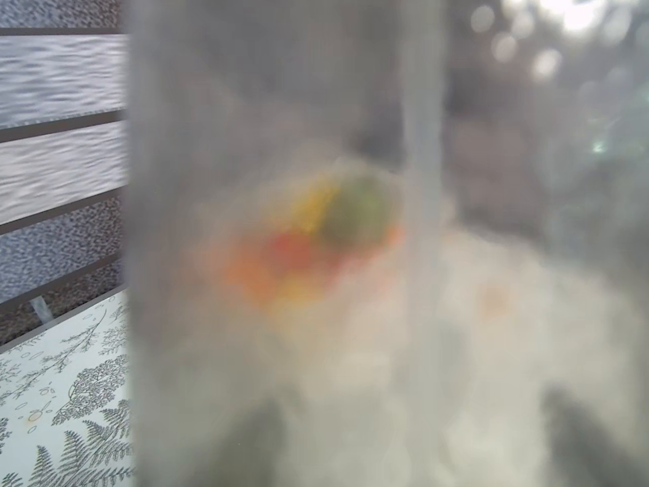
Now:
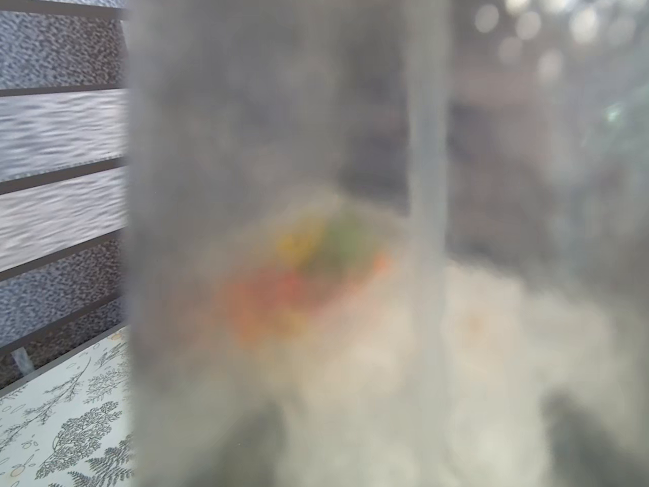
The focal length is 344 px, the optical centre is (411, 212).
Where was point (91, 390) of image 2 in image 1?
[106, 342]
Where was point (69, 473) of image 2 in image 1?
[84, 422]
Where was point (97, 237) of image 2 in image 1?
[110, 191]
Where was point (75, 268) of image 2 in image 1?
[89, 220]
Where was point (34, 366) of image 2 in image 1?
[53, 315]
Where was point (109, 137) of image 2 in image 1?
[118, 86]
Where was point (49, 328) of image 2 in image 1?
[66, 279]
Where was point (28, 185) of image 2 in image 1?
[38, 132]
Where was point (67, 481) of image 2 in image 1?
[82, 429]
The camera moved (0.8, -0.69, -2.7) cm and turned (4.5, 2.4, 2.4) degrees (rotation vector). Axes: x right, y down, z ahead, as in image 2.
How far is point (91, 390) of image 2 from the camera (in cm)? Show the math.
Same point in image 1: (106, 342)
Lens distortion: small, but non-square pixels can throw off triangulation
Depth by eye: about 39.4 cm
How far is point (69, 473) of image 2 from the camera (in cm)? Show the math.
Same point in image 1: (84, 422)
Lens distortion: small, but non-square pixels can throw off triangulation
Depth by eye: about 32.0 cm
